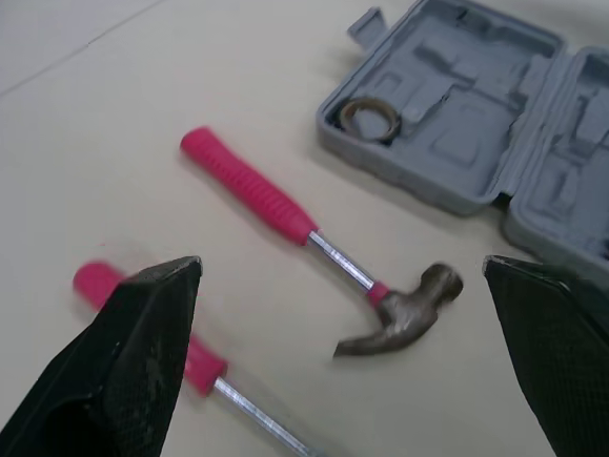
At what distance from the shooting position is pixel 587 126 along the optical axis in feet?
0.862

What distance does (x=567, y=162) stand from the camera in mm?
257

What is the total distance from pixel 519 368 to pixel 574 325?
0.073 ft

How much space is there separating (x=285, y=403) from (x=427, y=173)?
0.141m

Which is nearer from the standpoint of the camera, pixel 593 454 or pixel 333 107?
pixel 593 454

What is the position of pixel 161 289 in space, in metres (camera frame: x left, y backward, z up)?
(0.026, -0.075, -0.011)

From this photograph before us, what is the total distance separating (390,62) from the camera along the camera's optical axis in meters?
0.301

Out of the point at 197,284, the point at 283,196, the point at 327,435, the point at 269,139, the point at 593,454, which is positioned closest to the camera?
the point at 593,454

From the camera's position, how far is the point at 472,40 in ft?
1.092

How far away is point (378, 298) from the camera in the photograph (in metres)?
0.205

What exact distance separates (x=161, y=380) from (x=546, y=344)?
70 millimetres

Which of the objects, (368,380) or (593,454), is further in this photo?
(368,380)

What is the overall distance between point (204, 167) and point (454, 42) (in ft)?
0.750

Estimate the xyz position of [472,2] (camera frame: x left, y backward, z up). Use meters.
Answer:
(-0.135, -0.329, 0.181)

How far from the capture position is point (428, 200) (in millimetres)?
244

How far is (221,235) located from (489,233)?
15.4 cm

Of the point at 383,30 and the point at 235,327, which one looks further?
the point at 383,30

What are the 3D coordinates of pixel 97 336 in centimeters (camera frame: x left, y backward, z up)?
(3.2, -6.3, -1.6)

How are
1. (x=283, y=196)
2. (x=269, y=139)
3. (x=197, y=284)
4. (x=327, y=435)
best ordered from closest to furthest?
(x=197, y=284), (x=327, y=435), (x=283, y=196), (x=269, y=139)

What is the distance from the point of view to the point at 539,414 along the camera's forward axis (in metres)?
0.077

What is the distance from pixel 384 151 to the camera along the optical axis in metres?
0.239

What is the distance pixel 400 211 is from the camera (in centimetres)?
24.4

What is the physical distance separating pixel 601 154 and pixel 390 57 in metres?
0.155
